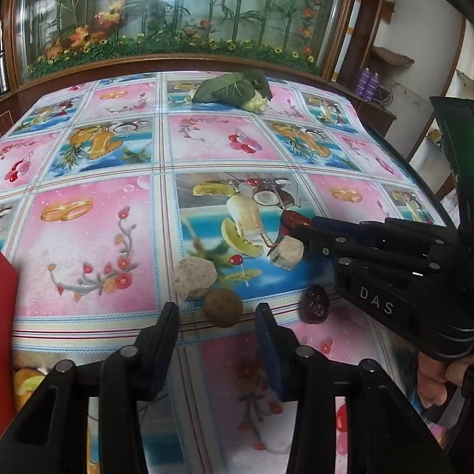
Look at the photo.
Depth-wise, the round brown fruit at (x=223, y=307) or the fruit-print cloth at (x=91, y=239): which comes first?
the round brown fruit
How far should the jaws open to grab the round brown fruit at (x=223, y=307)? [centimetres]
approximately 2.3 cm
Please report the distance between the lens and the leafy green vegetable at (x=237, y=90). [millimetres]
approximately 299 mm
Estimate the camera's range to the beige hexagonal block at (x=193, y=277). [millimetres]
approximately 128 mm
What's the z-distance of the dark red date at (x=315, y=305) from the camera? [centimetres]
approximately 12.9 cm
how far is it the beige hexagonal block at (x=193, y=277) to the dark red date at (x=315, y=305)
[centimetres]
approximately 7.6 cm
